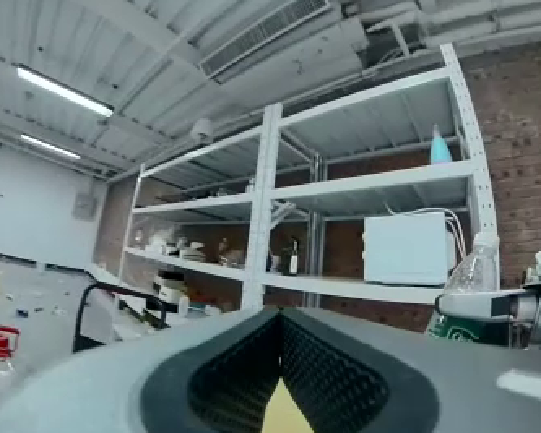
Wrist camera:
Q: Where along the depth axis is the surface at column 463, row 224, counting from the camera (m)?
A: Approximately 1.13 m
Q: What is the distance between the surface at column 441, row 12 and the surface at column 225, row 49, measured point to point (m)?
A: Approximately 1.54 m
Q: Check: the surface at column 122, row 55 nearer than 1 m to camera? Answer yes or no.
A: No
